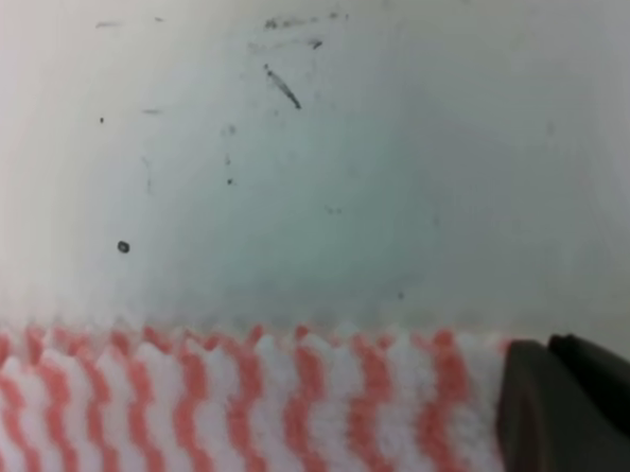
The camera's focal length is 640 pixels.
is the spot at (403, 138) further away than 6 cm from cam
Yes
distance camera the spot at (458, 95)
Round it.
About 14 cm
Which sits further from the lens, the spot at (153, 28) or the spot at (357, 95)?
The spot at (153, 28)
